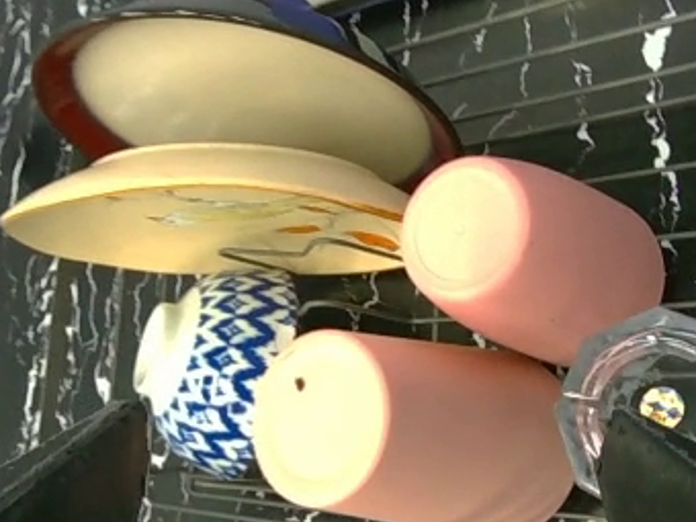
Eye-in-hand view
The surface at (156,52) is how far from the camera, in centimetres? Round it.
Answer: Approx. 34 cm.
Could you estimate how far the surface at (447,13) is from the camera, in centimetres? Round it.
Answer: Approx. 47 cm.
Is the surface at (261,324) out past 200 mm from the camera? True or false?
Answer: True.
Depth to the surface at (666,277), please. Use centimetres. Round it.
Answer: Approx. 36 cm.
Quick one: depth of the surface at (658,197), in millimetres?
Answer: Approx. 368 mm.
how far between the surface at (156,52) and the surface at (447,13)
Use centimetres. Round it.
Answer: Approx. 19 cm.
